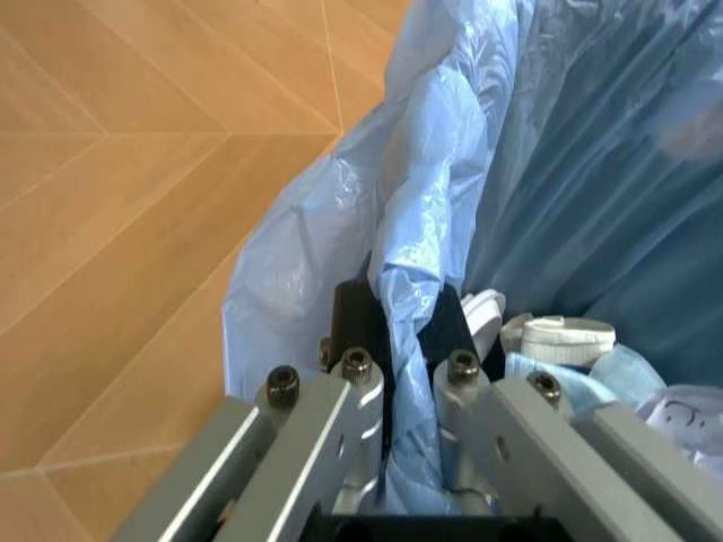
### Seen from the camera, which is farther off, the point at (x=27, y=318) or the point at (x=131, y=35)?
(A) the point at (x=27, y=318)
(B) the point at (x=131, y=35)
(B) the point at (x=131, y=35)

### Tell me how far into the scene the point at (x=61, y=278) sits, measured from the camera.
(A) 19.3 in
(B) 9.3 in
(A) 19.3 in

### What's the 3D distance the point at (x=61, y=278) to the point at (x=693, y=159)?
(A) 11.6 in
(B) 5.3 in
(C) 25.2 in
(C) 25.2 in

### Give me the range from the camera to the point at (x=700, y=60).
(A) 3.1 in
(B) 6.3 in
(B) 6.3 in

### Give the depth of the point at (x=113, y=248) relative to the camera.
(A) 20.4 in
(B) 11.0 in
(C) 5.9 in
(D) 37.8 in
(A) 20.4 in

